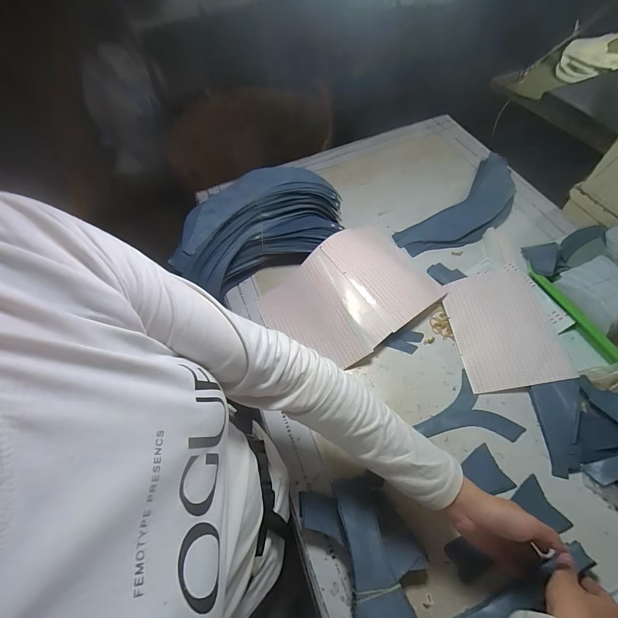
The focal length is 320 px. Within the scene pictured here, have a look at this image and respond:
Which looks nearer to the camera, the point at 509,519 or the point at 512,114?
the point at 509,519

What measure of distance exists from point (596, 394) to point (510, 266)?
24.5 centimetres

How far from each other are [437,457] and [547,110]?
2.933 ft

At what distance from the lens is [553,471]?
0.450 metres

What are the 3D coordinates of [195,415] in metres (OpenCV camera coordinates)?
(-0.080, 0.076, 0.231)

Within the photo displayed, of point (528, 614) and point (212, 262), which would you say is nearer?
point (528, 614)

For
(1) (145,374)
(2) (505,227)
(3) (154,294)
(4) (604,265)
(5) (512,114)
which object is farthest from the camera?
(5) (512,114)

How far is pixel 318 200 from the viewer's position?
0.601 m

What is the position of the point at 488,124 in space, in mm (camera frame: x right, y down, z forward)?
(493, -506, 889)

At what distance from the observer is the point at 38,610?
13.2 cm

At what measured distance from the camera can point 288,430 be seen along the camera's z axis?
0.505 meters

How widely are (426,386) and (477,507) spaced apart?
20.4 cm

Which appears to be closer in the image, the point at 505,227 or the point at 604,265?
the point at 604,265

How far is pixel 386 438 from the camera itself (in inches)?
13.60

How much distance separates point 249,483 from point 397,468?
0.510ft

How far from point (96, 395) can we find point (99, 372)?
0.013 metres

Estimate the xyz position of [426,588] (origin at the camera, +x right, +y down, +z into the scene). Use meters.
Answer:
(0.144, 0.343, 0.398)

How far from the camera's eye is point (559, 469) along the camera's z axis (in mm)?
449

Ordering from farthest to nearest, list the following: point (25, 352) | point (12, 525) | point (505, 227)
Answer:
point (505, 227), point (25, 352), point (12, 525)

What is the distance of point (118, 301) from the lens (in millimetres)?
207

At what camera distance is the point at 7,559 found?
0.129 metres

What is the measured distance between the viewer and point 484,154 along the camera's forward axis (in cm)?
78.5

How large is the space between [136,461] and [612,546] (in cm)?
56.4
